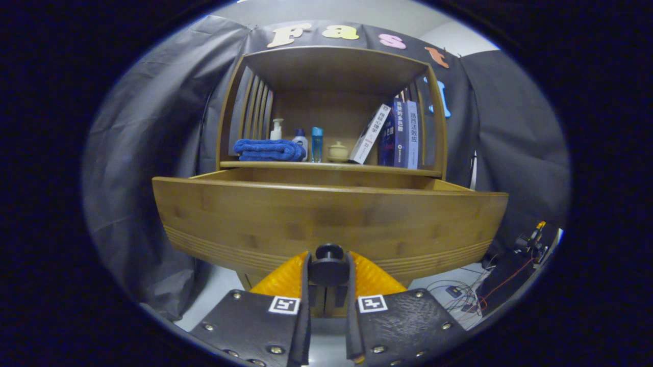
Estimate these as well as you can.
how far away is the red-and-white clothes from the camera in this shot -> Not in view
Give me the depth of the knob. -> 4.9 in
